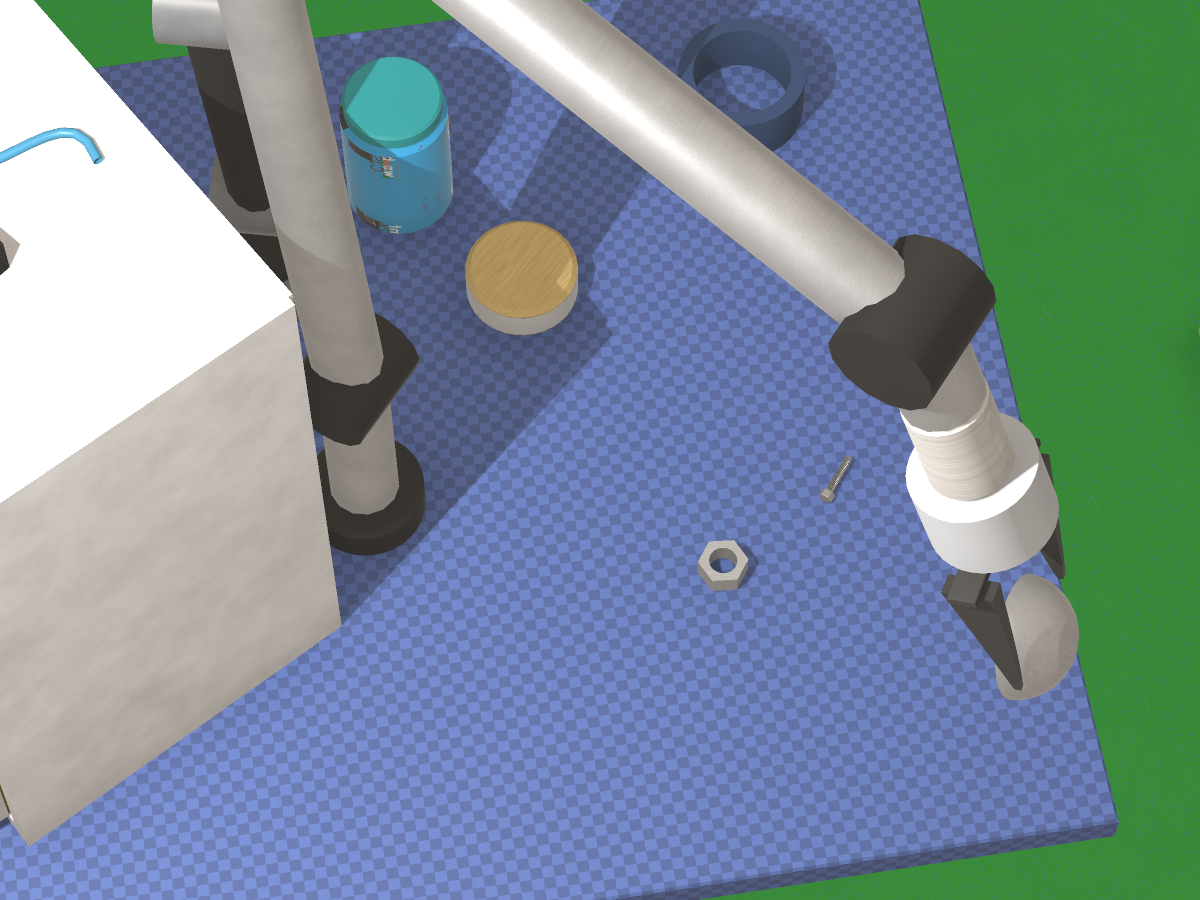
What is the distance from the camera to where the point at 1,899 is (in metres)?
2.665

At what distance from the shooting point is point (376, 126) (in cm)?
280.4

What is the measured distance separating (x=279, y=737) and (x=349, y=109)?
469 mm

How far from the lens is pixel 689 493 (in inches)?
110.75

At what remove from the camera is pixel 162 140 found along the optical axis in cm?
295.8

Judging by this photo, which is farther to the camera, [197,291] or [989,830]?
[989,830]

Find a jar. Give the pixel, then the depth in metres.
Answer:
(396, 145), 2.806 metres

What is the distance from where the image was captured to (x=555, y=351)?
287.0cm

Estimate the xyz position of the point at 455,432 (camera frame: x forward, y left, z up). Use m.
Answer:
(2.837, 0.108, 0.013)

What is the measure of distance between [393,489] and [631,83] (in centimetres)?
74.6

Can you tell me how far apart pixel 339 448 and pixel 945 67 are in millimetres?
1342

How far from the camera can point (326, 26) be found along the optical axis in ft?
12.713

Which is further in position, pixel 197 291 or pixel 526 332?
pixel 526 332

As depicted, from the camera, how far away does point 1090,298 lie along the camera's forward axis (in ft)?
12.216

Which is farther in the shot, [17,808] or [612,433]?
[612,433]

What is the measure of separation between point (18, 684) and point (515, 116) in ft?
2.334

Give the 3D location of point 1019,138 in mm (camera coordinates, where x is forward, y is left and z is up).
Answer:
(3810, -421, 313)

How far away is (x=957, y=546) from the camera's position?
7.281ft
